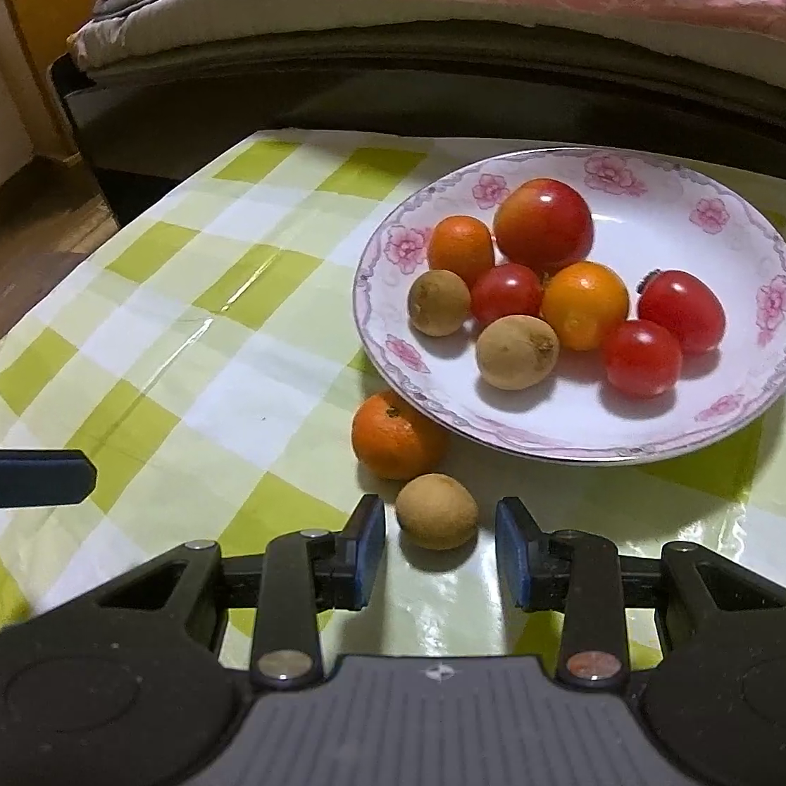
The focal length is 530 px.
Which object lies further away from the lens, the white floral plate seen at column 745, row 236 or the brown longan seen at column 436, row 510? white floral plate
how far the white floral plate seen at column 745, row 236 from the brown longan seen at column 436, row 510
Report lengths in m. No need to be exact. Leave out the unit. 0.18
